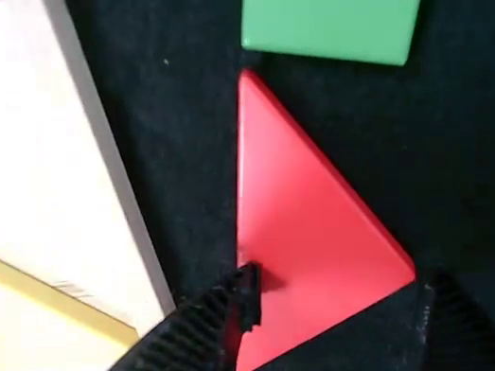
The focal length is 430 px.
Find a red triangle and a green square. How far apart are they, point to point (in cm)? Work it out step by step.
Red triangle: at (310, 245), depth ≈ 12.1 cm
Green square: at (331, 27), depth ≈ 8.8 cm
Gap across the image ≈ 4.6 cm
Depth gap = 12.1 − 8.8 = 3.3 cm
Distance = √(gap across the image² + depth gap²) = √(4.6² + 3.3²) = 5.7 cm
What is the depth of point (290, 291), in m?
0.129
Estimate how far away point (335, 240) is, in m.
0.119
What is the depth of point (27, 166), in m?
0.113
